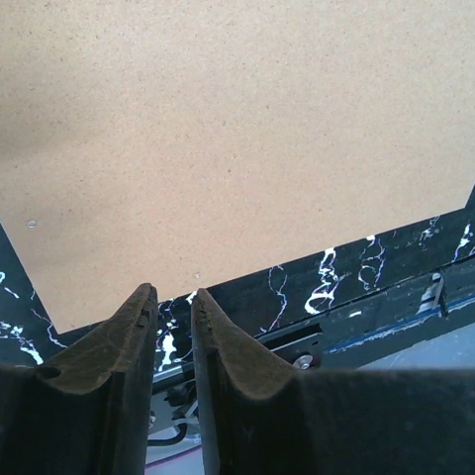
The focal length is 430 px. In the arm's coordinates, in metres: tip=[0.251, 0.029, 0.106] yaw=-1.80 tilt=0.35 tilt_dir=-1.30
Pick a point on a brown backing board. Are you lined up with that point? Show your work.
Brown backing board: pixel (213, 130)
Where the gripper would land: (121, 169)
Offset right in the picture ≈ 0.047 m
Offset up in the picture ≈ 0.014 m
Picture right, in the arm's axes = (cos(yaw), sin(yaw)) = (cos(-1.80), sin(-1.80)) = (-0.227, -0.974)
Picture up, in the arm's axes = (-sin(yaw), cos(yaw)) = (0.974, -0.227)
Move = offset right * picture right + offset up * picture up = 0.047 * (-0.227, -0.974) + 0.014 * (0.974, -0.227) = (0.003, -0.049) m
New position = tip + move = (0.251, 0.029) + (0.003, -0.049) = (0.254, -0.020) m
Length of the move = sqrt(0.003^2 + (-0.049)^2) = 0.049 m
Lined up (within 0.02 m)? 0.049 >= 0.02, so no
